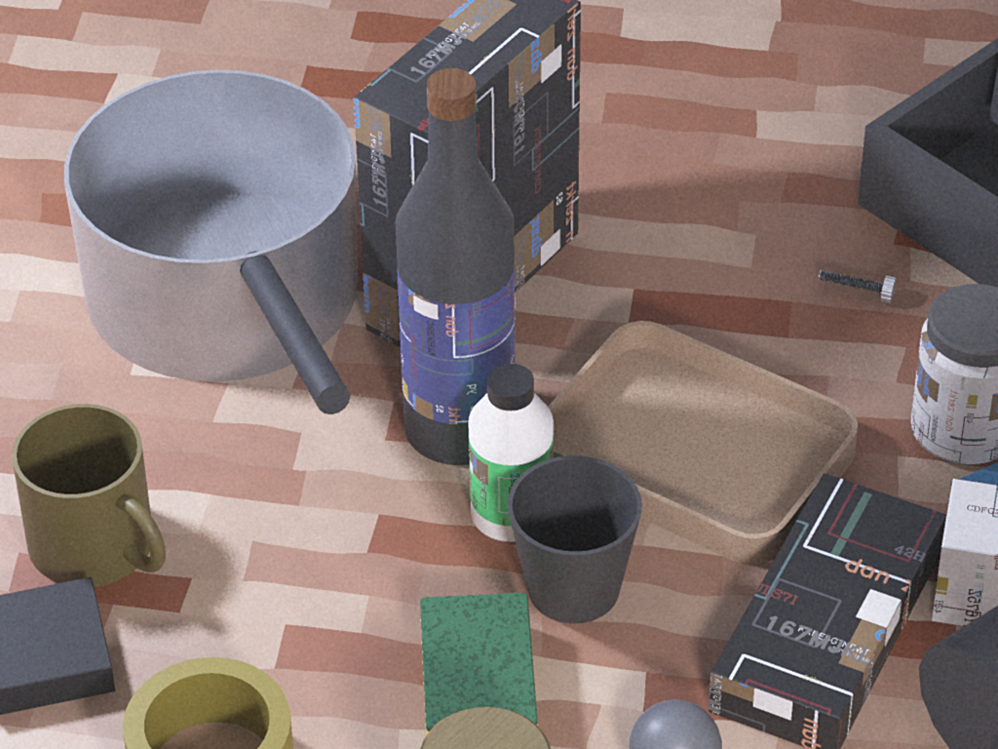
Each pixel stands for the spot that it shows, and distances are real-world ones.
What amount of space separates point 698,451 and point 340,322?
0.275 metres

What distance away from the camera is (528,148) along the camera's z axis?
215.1 cm

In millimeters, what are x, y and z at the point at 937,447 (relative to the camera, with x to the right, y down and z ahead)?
(293, 49, 2100)

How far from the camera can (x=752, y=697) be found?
1931 mm

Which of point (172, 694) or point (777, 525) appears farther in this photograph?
point (777, 525)

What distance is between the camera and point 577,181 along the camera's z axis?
7.333 ft

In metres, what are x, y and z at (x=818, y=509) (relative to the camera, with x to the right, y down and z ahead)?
(0.206, 0.087, 2.027)

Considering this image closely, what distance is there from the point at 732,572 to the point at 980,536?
0.559ft

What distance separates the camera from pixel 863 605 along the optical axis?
197.0 cm

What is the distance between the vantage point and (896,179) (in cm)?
224.4

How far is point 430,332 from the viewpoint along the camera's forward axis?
202.9 centimetres

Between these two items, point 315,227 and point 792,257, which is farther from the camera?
point 792,257

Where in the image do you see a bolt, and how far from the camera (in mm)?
[863, 284], 2216 mm

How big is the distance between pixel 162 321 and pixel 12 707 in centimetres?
30.8

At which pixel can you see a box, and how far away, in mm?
(826, 614), 1964 mm

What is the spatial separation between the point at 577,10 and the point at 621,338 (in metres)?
0.229

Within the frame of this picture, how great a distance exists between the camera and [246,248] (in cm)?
226.0

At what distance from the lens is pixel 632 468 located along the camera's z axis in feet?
6.906

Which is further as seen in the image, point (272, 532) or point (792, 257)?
point (792, 257)
